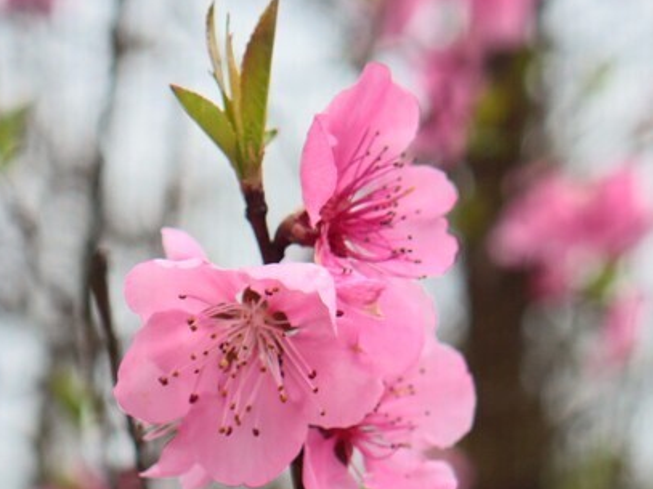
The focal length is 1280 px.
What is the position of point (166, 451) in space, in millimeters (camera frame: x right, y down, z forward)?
(-97, 126, 767)

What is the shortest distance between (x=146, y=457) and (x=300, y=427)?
227 millimetres

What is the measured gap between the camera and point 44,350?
8.76 ft

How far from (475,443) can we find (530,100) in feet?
2.87

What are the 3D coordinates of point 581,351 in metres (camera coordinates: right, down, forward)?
(0.63, 0.27, 3.18)

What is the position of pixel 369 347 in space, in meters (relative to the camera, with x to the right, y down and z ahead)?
(0.02, 0.06, 0.72)

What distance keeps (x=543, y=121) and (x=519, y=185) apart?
305 millimetres

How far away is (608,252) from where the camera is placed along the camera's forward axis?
2888 millimetres

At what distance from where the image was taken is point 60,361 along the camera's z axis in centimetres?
255

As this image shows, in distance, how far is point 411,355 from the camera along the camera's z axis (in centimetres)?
72

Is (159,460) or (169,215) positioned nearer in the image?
(159,460)

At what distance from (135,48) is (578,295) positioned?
1.08 metres

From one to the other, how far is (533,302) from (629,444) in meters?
0.48

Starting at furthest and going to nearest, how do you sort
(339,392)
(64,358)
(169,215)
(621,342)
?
(621,342) → (64,358) → (169,215) → (339,392)

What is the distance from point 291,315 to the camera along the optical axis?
773 mm

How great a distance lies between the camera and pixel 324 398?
2.37ft

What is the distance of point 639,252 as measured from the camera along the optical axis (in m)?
2.98

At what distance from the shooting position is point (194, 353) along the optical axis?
806 mm

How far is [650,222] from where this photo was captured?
2.88 meters

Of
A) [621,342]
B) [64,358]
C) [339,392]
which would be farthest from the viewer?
[621,342]

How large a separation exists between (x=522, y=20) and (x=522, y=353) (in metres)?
0.85

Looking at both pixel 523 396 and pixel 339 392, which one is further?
pixel 523 396

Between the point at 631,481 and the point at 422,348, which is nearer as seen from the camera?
the point at 422,348
